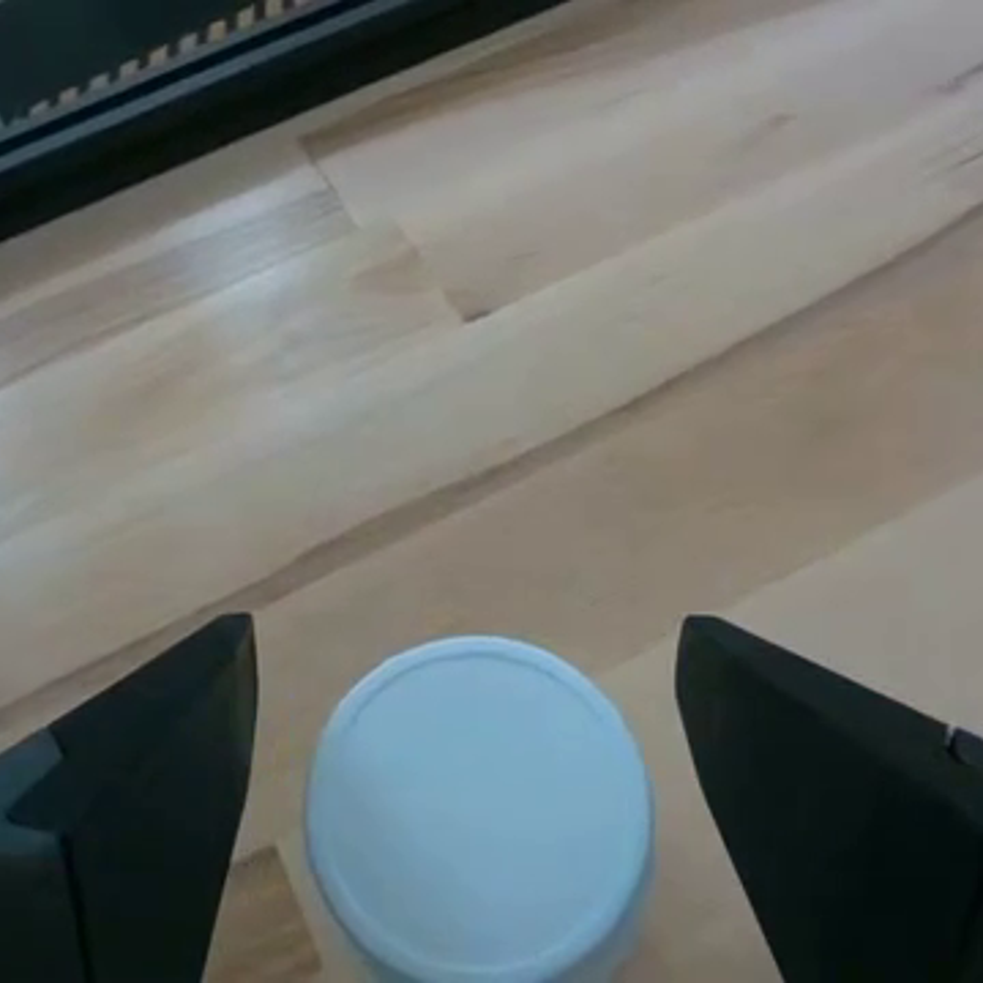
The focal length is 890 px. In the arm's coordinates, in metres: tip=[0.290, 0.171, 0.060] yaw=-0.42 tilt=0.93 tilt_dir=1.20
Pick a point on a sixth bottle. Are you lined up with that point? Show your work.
Sixth bottle: pixel (479, 809)
Spot straight below the gripper: (472, 655)
Offset right in the image: about 0.000 m
Offset up in the image: about -0.022 m
Image right, in the arm's axes = (cos(yaw), sin(yaw)) = (cos(-0.42), sin(-0.42)) = (0.913, -0.408)
Image up, in the arm's axes = (-sin(yaw), cos(yaw)) = (0.408, 0.913)
Move = offset right * image right + offset up * image up = 0.000 * (0.913, -0.408) + (-0.022) * (0.408, 0.913) = (-0.009, -0.020) m
Goal = tip + move = (0.290, 0.171) + (-0.009, -0.020) = (0.281, 0.151) m
Distance to move = sqrt((-0.009)^2 + (-0.020)^2) = 0.022 m
Lined up (within 0.02 m)? 0.022 >= 0.02, so no
